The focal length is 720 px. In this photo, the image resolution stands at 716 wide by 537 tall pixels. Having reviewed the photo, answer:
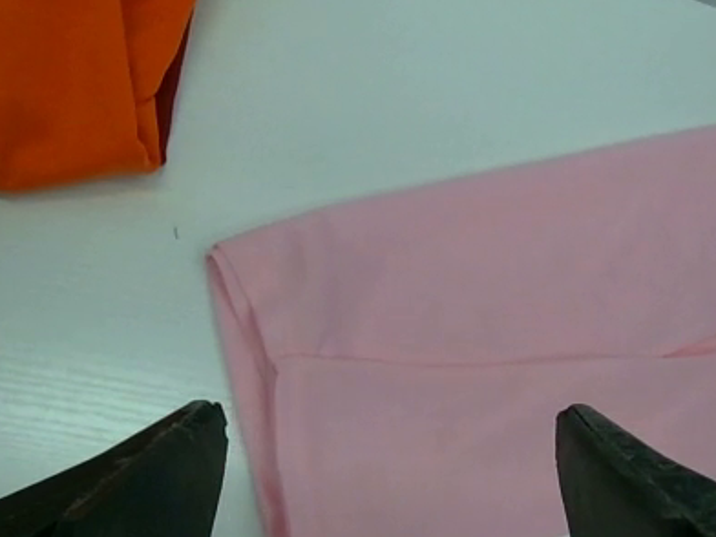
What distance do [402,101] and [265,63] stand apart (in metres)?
0.079

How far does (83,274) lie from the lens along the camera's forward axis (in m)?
0.359

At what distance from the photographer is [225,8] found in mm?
415

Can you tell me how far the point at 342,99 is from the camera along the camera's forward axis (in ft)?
1.357

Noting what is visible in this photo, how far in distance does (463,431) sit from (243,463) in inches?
4.51

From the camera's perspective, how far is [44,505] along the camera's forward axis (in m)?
0.092

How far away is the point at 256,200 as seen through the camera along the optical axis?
38.7 centimetres

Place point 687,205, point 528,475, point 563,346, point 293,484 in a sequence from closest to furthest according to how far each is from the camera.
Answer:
point 293,484 → point 528,475 → point 563,346 → point 687,205

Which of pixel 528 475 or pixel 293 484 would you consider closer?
pixel 293 484

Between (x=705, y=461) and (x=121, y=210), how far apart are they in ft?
1.151

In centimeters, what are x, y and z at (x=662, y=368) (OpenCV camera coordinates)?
(17.9, 5.8, 40.4)

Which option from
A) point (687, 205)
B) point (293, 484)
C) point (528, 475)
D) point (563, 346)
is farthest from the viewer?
point (687, 205)

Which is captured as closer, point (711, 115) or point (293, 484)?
point (293, 484)

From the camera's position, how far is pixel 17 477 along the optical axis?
0.327 metres

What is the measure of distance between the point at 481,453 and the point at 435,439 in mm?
27

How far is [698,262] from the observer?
430 mm

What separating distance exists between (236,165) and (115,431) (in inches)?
5.86

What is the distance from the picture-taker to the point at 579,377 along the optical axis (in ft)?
1.292

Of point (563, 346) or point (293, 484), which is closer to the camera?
point (293, 484)

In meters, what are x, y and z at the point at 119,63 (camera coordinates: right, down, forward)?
(-0.108, -0.093, 0.347)

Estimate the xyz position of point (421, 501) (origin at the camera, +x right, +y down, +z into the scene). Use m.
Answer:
(0.032, 0.120, 0.358)

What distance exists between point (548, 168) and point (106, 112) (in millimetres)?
244

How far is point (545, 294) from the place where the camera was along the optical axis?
404 millimetres
